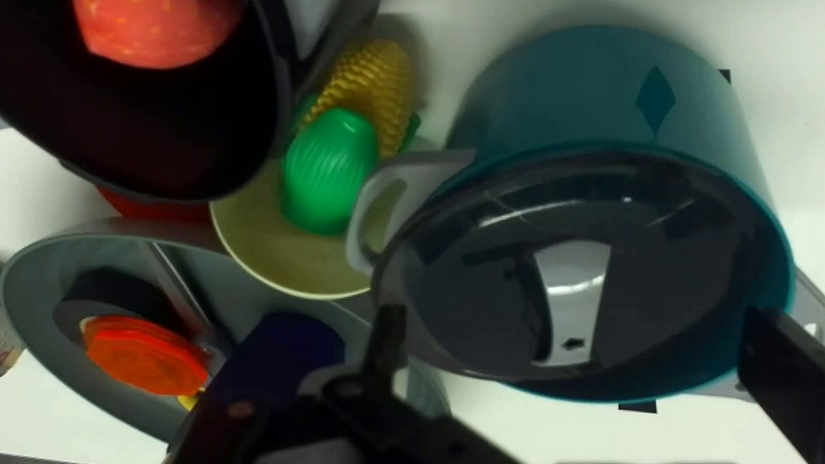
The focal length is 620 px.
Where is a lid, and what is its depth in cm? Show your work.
Position in the image: (585, 256)
Opposite edges: (385, 252), (789, 282)
Span in the image = √((789 - 385)² + (282 - 252)²) = 405 px
True span ≈ 10.8 cm
Distance = focal length × true span / span in the image = 620 × 10.8 / 405 = 16.5 cm
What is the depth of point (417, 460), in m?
0.089
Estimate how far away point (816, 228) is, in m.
0.253
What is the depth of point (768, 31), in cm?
20.2
